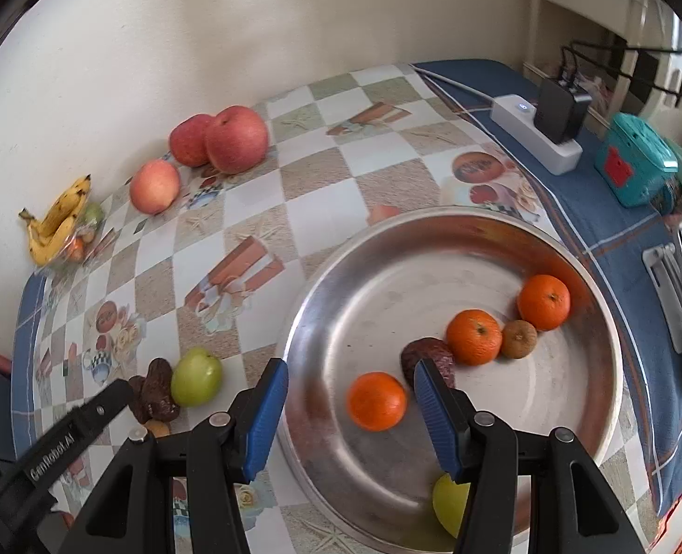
the steel bowl at pixel (332, 307) camera range: 7.8 inches.
the small brown fruit at pixel (518, 339) depth estimate: 6.0 inches.
camera range gap the spot at (121, 196) over the green fruit at pixel (448, 500): 10.8 inches.
distance from the steel bowl at pixel (332, 307) to the spot at (209, 372): 4.0 inches.
